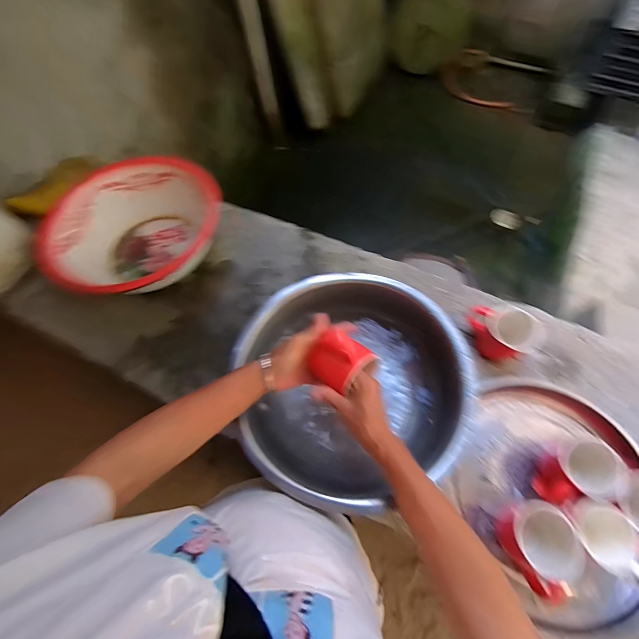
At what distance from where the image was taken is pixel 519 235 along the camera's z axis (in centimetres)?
183.5

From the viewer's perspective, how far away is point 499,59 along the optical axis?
2.000 meters

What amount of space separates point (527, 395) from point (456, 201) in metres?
1.779

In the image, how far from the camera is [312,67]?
1.762 metres

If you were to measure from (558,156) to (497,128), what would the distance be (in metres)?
0.385

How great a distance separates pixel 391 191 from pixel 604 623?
2.084m

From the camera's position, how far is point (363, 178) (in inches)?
80.09

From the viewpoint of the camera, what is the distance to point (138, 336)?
64.9cm

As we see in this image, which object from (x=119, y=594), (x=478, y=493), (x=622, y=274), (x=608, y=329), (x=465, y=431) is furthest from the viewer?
(x=622, y=274)

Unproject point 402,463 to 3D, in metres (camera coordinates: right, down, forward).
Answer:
(0.097, 0.168, 0.374)

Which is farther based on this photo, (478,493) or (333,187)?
(333,187)

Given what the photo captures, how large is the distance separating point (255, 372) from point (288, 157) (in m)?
1.657

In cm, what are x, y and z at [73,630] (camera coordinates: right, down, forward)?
(-13.2, 16.7, 17.2)

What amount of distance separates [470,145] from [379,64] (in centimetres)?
83.5

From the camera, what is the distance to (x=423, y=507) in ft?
1.135

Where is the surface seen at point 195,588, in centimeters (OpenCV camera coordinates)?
(-8.2, 17.7, 21.0)

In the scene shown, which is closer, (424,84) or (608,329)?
(608,329)

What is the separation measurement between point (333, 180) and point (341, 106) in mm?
450

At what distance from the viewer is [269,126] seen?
1.718 metres

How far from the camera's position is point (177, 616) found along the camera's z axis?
0.192 meters

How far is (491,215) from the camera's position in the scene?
1.907 metres

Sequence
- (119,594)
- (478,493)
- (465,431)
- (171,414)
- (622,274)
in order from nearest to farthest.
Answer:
1. (119,594)
2. (171,414)
3. (465,431)
4. (478,493)
5. (622,274)

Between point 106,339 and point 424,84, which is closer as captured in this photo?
point 106,339
